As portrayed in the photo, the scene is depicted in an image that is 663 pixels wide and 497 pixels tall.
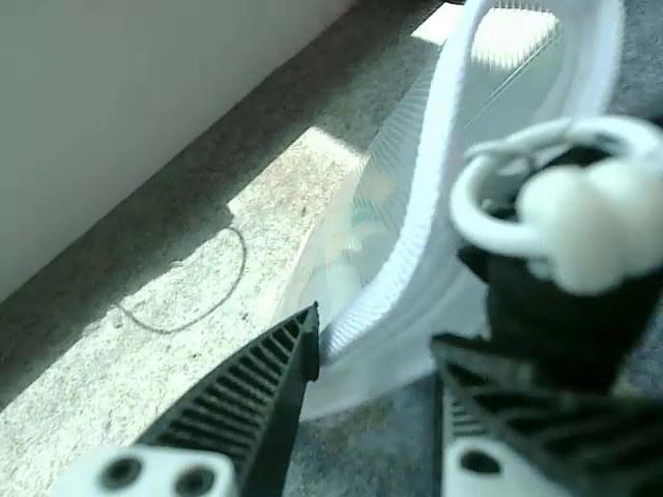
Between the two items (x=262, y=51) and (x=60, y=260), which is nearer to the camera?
(x=60, y=260)

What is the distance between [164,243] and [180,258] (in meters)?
0.025

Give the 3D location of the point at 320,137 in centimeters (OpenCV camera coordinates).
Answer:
(-0.7, -9.0, 38.6)

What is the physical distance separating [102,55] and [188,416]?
378 mm

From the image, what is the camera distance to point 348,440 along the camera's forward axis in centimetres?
23.2

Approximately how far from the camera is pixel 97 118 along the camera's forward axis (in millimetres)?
396

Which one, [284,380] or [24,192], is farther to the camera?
[24,192]

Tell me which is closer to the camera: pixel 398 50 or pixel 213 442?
pixel 213 442

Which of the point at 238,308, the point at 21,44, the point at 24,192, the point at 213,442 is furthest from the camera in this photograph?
the point at 24,192

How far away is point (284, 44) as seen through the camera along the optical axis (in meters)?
0.487

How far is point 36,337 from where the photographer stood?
340mm

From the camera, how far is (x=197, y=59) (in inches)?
17.03

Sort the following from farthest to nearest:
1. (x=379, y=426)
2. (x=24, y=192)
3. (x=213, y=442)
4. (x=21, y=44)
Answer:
1. (x=24, y=192)
2. (x=21, y=44)
3. (x=379, y=426)
4. (x=213, y=442)

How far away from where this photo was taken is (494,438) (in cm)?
7.8

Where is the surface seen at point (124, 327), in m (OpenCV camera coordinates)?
(-0.139, 0.055, 0.320)

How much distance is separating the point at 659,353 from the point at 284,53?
0.423 meters

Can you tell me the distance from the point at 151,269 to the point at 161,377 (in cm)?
9.2

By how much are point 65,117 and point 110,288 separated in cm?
14.7

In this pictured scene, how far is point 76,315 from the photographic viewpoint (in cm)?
34.2

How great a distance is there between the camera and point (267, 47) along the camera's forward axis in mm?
477

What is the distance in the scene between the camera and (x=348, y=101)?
1.328 feet

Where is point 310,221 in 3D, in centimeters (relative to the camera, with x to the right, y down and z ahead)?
(-1.4, -1.8, 33.2)
